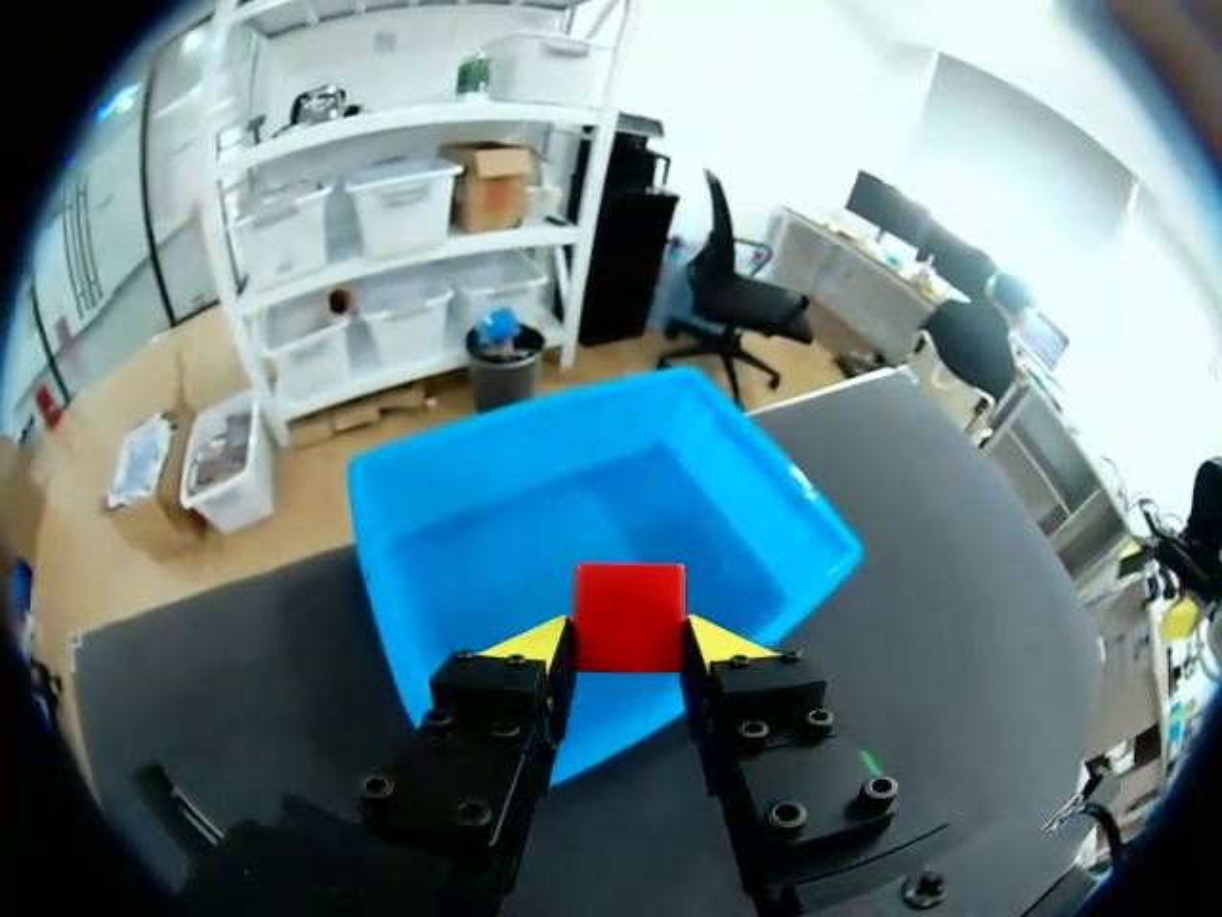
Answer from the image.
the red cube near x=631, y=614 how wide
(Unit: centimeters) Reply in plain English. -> A gripper closing on the red cube near x=631, y=614 needs an opening of about 3.2cm.
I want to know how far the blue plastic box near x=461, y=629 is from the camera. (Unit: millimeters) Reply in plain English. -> The range from the camera to the blue plastic box near x=461, y=629 is 194mm.
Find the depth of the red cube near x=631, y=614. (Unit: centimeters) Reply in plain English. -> Seen from the camera, the red cube near x=631, y=614 lies at a depth of 11.0cm.
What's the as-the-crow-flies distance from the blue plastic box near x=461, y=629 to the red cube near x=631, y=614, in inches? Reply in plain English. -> The straight-line distance between the blue plastic box near x=461, y=629 and the red cube near x=631, y=614 is 5.2in.
